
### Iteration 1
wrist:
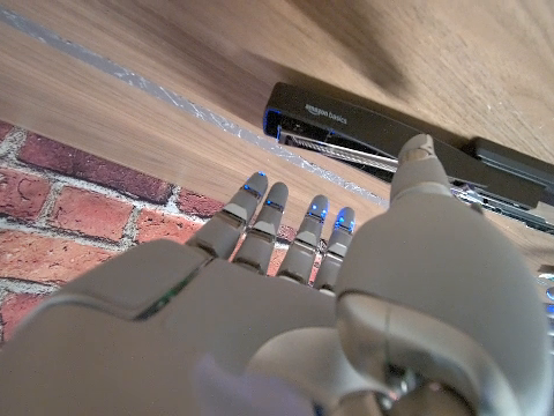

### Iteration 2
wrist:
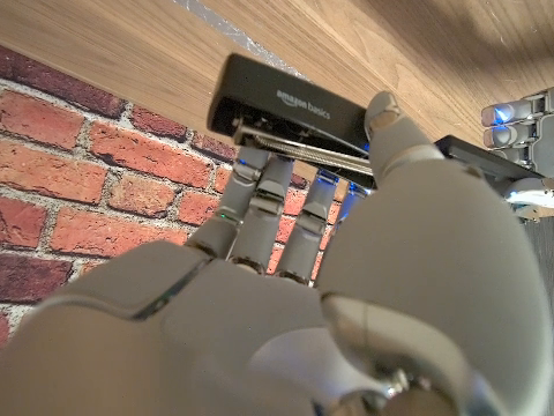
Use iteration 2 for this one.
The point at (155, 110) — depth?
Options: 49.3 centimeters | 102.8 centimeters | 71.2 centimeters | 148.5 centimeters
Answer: 49.3 centimeters
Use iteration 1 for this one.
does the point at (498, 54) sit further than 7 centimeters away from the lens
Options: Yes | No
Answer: Yes
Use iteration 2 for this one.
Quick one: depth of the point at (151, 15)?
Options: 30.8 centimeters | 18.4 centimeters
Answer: 30.8 centimeters
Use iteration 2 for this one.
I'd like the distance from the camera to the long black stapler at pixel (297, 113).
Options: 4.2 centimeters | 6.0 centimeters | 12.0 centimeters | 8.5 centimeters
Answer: 12.0 centimeters
